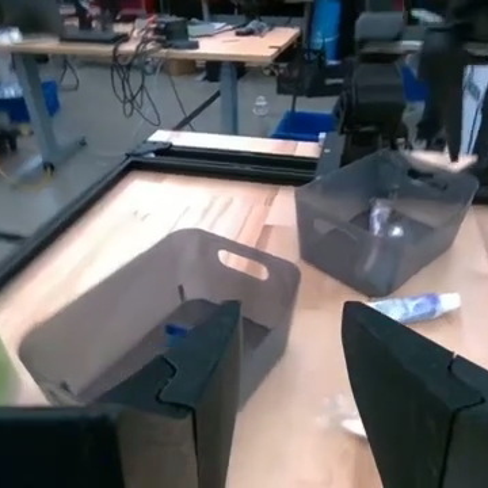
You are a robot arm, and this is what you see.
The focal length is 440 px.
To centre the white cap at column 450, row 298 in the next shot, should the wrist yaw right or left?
right

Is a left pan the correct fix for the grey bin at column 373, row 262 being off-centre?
no

